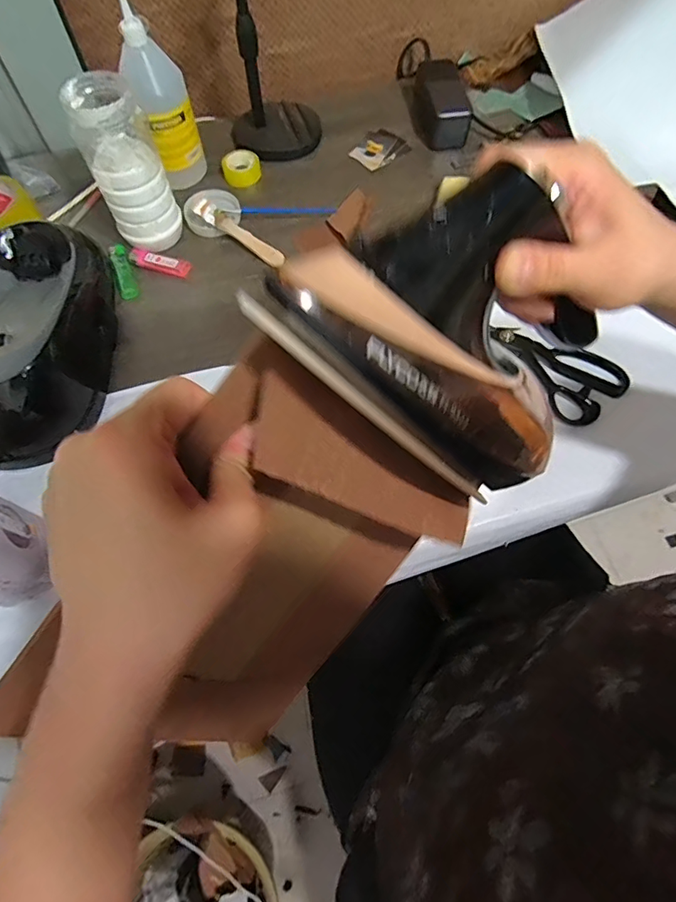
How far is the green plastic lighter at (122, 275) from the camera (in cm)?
58.3
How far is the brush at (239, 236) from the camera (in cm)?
59.5
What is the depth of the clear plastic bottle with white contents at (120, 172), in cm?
53.0
